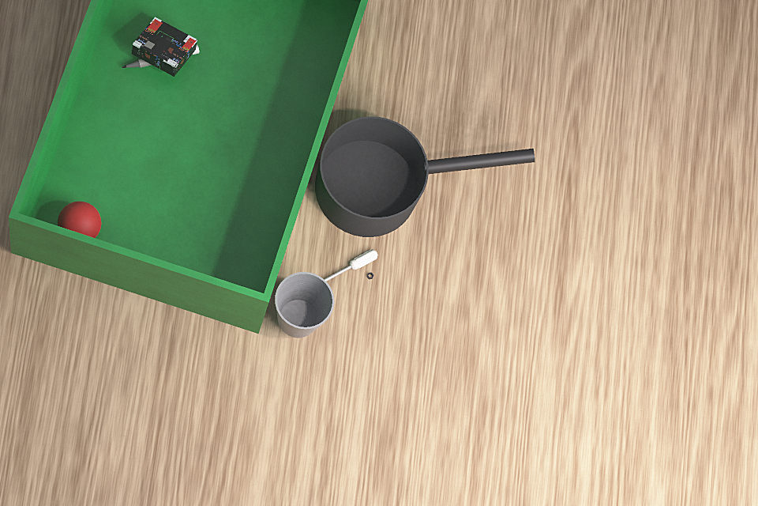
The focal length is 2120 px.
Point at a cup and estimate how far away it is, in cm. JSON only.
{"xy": [303, 303], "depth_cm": 330.0}
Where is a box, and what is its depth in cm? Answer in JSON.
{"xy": [164, 47], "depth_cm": 334.6}
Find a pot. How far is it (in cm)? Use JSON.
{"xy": [384, 174], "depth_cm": 338.6}
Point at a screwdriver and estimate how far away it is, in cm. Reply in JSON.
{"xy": [357, 262], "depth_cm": 332.0}
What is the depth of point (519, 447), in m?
3.28
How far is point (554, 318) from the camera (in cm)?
335.6
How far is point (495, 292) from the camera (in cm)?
335.5
